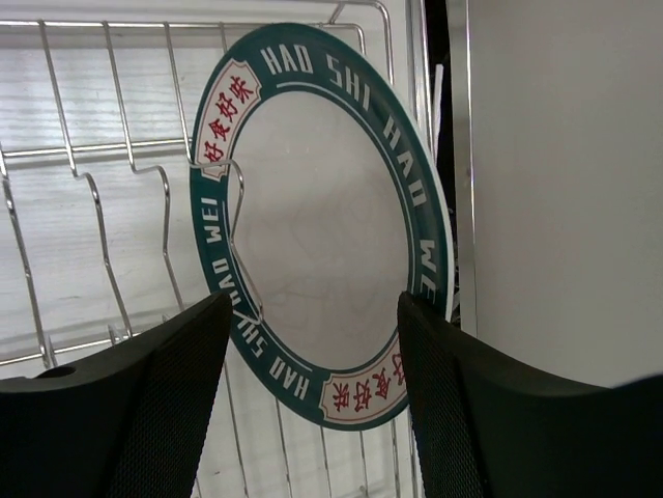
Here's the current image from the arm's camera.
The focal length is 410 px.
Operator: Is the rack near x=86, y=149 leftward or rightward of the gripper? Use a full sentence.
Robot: The lateral correction needed for the rack near x=86, y=149 is to the left.
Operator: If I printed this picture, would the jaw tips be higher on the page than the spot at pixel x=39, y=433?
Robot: Yes.
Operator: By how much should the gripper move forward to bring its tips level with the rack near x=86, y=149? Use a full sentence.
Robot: For the fingertips to be even with the rack near x=86, y=149, the arm must advance 11.3cm.
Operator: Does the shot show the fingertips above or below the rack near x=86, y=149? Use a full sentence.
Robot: In the shot, the fingertips are below the rack near x=86, y=149.
